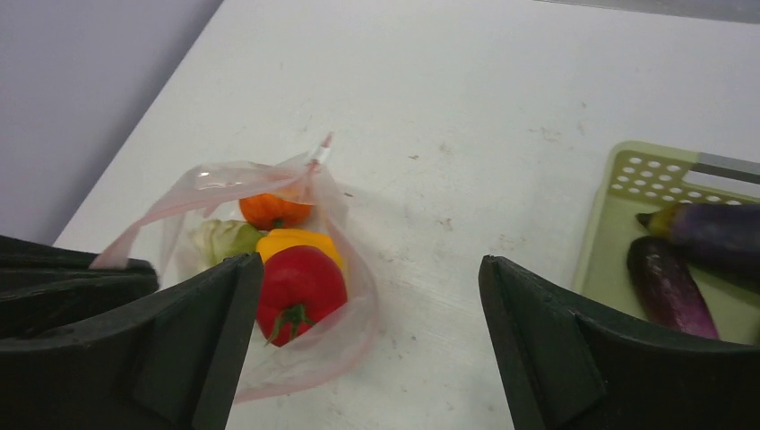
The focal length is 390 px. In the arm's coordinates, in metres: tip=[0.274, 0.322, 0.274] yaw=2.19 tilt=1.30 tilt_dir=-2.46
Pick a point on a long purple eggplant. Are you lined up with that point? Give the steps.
Long purple eggplant: pixel (674, 305)
Where the gripper would land if it went straight down: (436, 338)
Error right in the picture ≈ 0.200 m
Error up in the picture ≈ 0.015 m
Picture right, in the arm's axes = (cos(yaw), sin(yaw)) = (cos(2.19), sin(2.19)) = (-0.580, 0.814)
Picture up, in the arm's axes = (-sin(yaw), cos(yaw)) = (-0.814, -0.580)
Move = error right × picture right + error up × picture up = 0.200 × (-0.580, 0.814) + 0.015 × (-0.814, -0.580) = (-0.128, 0.154) m
New position = tip + move = (0.274, 0.322) + (-0.128, 0.154) = (0.146, 0.476) m
Distance to move = √((-0.128)² + 0.154²) = 0.200 m
Lined up (within 0.02 m)? 0.200 ≥ 0.02, so no
